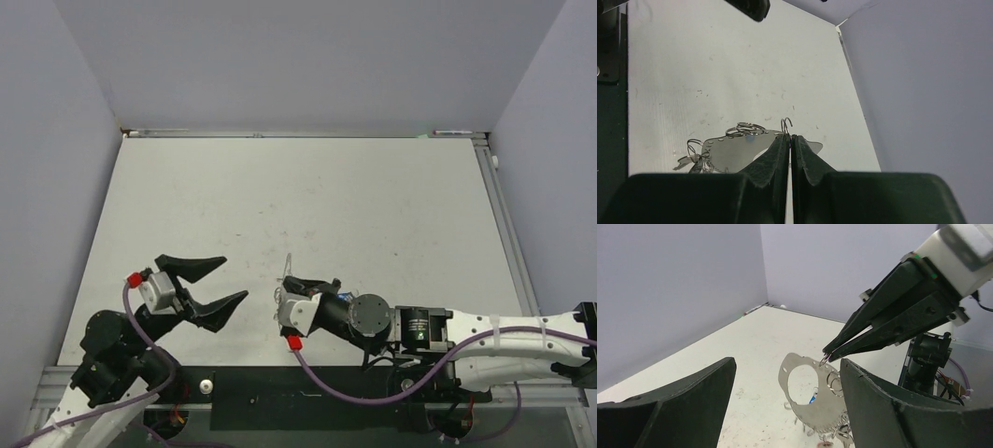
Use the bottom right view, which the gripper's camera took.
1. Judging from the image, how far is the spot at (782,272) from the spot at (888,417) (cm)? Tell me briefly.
roughly 101.2 cm
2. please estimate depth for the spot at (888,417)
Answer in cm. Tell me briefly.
7.1 cm, roughly.
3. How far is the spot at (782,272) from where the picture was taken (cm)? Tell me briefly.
Around 101.2 cm.
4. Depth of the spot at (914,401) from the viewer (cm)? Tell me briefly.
7.3 cm, roughly.
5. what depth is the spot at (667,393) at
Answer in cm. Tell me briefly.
It's about 7.9 cm away.
